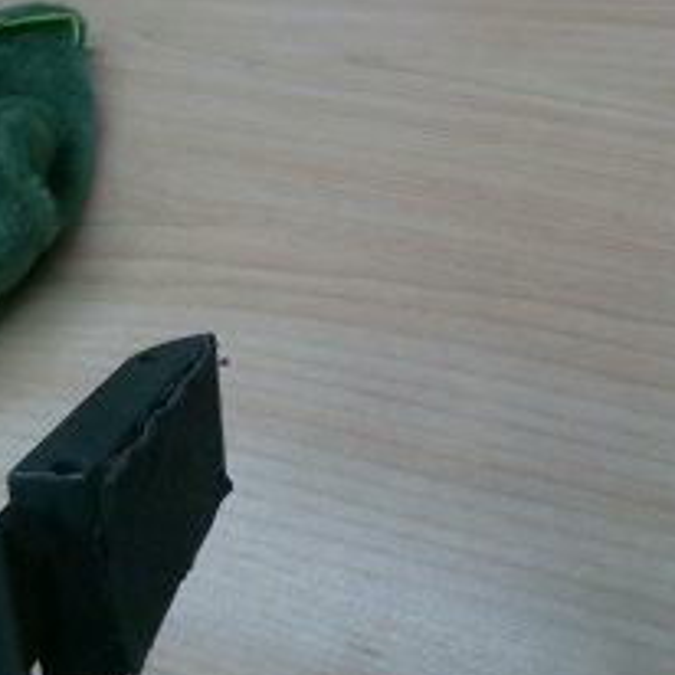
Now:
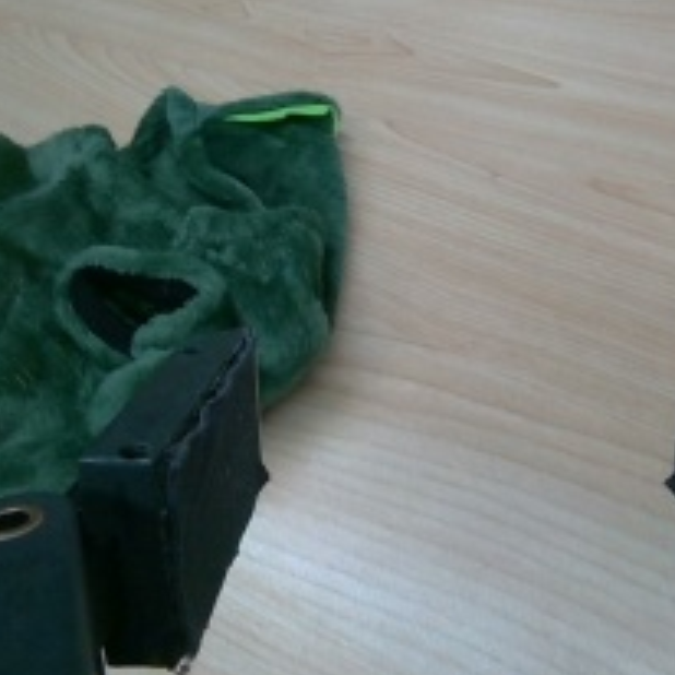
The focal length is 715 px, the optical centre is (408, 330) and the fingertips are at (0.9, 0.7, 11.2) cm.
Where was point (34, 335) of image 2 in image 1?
out of view
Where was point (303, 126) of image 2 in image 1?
[38, 34]
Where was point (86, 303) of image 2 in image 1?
out of view
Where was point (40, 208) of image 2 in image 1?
out of view
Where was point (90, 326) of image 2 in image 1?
out of view
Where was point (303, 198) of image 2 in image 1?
[36, 98]
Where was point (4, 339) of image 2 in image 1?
out of view
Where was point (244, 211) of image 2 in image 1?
out of view
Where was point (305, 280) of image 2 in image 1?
[20, 157]
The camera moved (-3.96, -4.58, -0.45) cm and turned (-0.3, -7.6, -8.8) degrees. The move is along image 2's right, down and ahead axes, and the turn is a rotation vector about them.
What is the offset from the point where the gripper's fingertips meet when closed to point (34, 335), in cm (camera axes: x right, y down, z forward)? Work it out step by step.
Same point in image 1: out of view, so can't triangulate
Estimated depth ≈ 21.1 cm
Right of the camera = (x - centre x) * depth / focal length = (34 - 408) * 21.1 / 715 = -11.0 cm
Down from the camera = (y - centre y) * depth / focal length = (335 - 330) * 21.1 / 715 = 0.1 cm
From the fingertips = (right, down, depth) - fingertips = (-11.0, 0.1, 21.1) - (0.9, 0.7, 11.2) = (-11.9, -0.6, 9.9) cm
Between the fingers? no
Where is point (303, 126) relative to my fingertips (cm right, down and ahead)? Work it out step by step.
Same point in image 1: (38, 34)
Lens distortion: small
Corrected for the turn = (38, 34) rotated by (0.3, 7.6, 8.8) degrees = (196, 2)
Shift in y = 2 - 126 = -124 px
Pixels from centre = 2 - 330 = -328 px
Depth = (focal length * move down - pixels from centre * move ahead) / shift = (715 * (-4.58) - (-328) * (-0.45)) / (-124) = (-3274.7 - 147.6) / (-124) = -3422.3 / (-124) = 27.6 cm
Right of the camera = (x - centre x) * depth / focal length = (303 - 408) * 27.6 / 715 = -4.1 cm
Down from the camera = (y - centre y) * depth / focal length = (126 - 330) * 27.6 / 715 = -7.9 cm
From the fingertips = (right, down, depth) - fingertips = (-4.1, -7.9, 27.6) - (0.9, 0.7, 11.2) = (-5.0, -8.6, 16.4) cm
Between the fingers? no
